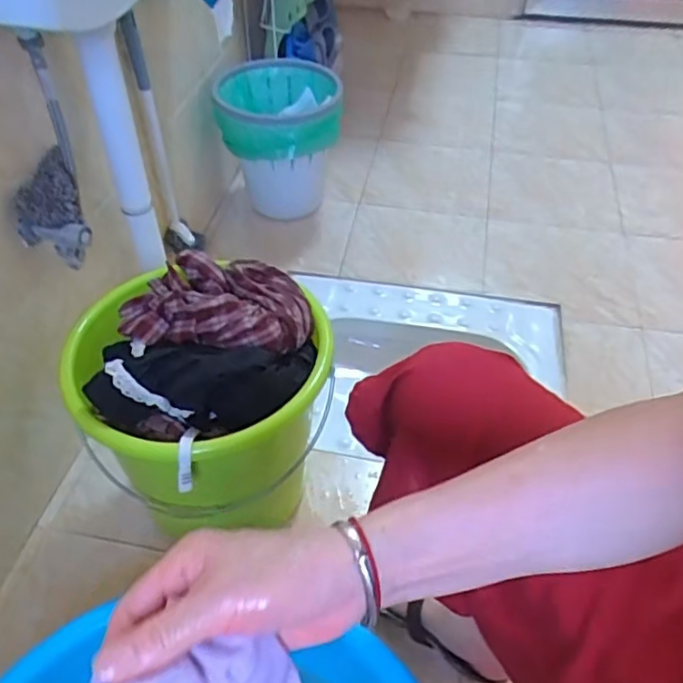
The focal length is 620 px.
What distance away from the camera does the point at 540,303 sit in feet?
4.05

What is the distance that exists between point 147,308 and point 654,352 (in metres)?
0.90

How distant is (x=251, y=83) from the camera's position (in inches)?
50.24

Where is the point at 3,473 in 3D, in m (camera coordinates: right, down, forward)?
(-0.433, 0.168, 0.796)

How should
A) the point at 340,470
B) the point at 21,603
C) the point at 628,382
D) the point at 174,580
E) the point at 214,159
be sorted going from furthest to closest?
the point at 214,159 > the point at 628,382 > the point at 340,470 > the point at 21,603 > the point at 174,580

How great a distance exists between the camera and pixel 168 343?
703 mm

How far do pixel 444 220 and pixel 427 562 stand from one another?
3.803ft

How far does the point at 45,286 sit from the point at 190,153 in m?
0.52

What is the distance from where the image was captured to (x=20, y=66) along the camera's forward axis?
2.280ft

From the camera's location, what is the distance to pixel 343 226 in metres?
1.41

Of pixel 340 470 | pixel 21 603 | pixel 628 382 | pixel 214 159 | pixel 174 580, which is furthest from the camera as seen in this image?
pixel 214 159

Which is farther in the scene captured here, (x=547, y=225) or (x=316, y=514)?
(x=547, y=225)

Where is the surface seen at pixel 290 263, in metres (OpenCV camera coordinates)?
(-0.106, -0.160, 1.280)

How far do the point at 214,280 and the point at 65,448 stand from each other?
1.176 ft

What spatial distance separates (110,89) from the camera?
2.632 feet

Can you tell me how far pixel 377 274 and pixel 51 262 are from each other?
2.148ft

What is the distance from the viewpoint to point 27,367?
818 mm

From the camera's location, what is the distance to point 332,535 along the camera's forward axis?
30.8 centimetres

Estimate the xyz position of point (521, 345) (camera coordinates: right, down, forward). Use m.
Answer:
(0.334, 0.008, 1.156)

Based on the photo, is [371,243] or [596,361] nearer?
[596,361]

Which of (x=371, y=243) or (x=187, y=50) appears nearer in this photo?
(x=187, y=50)

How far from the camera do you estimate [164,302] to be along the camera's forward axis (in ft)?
2.35

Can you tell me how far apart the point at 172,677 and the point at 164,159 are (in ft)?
3.19
